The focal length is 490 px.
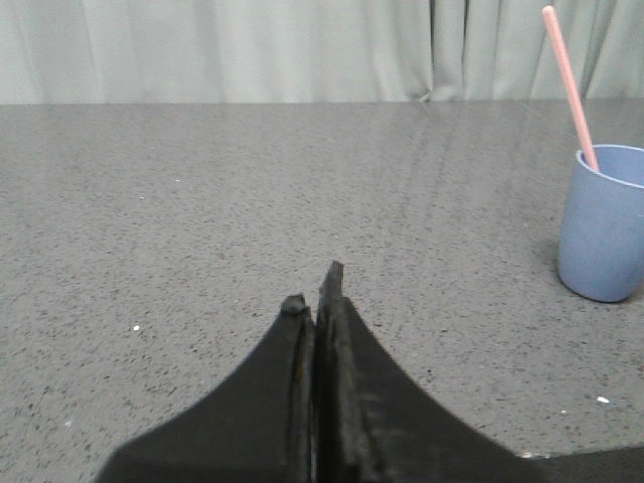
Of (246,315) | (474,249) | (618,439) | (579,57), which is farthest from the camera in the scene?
(579,57)

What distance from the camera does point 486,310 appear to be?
0.375 meters

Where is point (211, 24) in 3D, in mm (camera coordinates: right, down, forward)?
(-165, -288, 736)

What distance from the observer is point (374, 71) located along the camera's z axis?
80.5cm

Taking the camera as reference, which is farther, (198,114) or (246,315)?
(198,114)

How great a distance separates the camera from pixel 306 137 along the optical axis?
0.676 m

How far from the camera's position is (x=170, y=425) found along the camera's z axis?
0.064m

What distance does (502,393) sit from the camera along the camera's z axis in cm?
30.8

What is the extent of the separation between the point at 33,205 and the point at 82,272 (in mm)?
141

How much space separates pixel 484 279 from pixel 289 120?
0.422 m

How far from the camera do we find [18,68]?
732 mm

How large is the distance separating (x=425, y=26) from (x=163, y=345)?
63.2 centimetres

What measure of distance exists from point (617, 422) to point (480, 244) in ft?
0.631

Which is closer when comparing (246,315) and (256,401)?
(256,401)

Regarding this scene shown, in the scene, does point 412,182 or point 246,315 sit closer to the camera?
point 246,315

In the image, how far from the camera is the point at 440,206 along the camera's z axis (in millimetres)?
516

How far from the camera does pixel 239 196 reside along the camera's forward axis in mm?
523

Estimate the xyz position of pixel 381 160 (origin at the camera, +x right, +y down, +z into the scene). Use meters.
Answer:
(0.074, -0.073, 0.617)

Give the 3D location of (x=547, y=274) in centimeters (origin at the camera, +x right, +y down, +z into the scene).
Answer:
(18.9, 4.6, 41.7)

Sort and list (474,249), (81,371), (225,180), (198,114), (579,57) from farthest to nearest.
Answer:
(579,57), (198,114), (225,180), (474,249), (81,371)

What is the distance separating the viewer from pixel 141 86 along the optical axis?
76.4cm

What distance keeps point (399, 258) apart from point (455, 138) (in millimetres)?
318

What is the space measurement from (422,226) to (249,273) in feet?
0.583
